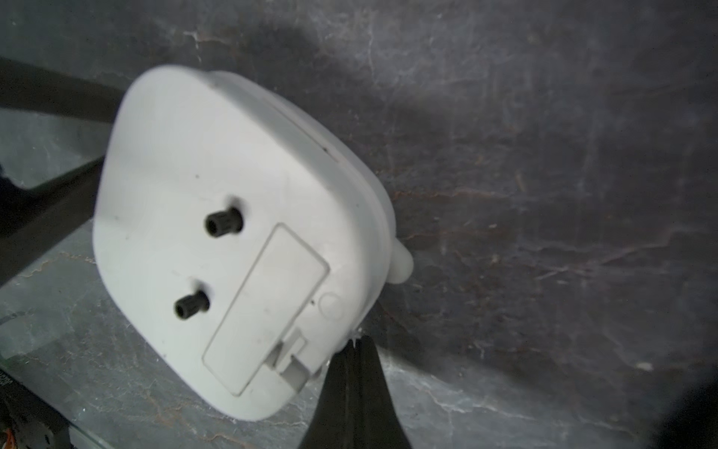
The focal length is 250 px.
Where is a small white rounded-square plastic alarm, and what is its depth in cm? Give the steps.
Position in the image: (250, 251)
Opposite edges: (117, 115), (344, 343)
Size in pixels = sqrt((344 - 117)^2 + (343 - 115)^2) = 322 px
True size: about 9.4 cm
Distance from the camera = focal length * true size / size in pixels = 250 * 9.4 / 322 = 7.3 cm
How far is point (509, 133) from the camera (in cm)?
7.7
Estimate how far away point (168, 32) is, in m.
0.107
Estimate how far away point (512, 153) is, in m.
0.078
